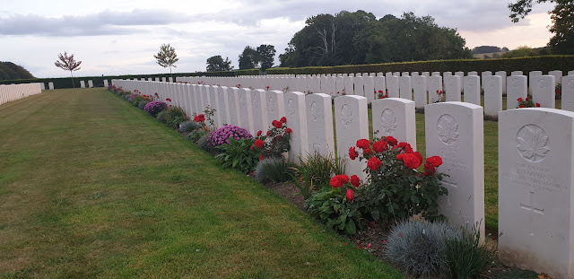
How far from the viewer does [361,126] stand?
536 centimetres

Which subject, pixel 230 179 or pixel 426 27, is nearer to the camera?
pixel 230 179

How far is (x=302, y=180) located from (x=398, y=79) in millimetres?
9786

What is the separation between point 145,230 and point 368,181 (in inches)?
95.3

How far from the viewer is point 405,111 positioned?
181 inches

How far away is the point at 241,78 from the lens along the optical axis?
95.9 ft

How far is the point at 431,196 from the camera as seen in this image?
4.03 meters

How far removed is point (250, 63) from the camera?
76062mm

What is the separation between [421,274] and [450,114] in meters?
1.40

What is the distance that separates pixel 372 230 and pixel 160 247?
208 cm

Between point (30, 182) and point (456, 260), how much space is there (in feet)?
22.0

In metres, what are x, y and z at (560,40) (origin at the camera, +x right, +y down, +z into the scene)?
(16.82, -6.06, 28.02)

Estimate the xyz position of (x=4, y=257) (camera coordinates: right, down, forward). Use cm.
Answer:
(-271, 113, 438)

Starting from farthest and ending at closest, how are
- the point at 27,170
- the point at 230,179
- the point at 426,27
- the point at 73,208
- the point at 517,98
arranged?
the point at 426,27, the point at 517,98, the point at 27,170, the point at 230,179, the point at 73,208

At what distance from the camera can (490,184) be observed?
5.94 meters

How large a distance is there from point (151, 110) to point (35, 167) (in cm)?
863

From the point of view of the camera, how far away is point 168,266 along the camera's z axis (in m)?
3.98

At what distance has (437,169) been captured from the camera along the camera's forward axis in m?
4.23

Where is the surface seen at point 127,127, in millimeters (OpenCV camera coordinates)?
(-4822, -353, 13820)

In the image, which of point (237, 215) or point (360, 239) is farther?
point (237, 215)

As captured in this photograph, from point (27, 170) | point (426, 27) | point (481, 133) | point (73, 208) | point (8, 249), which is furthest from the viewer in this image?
point (426, 27)

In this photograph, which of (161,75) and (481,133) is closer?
(481,133)

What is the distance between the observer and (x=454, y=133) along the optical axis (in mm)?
4016
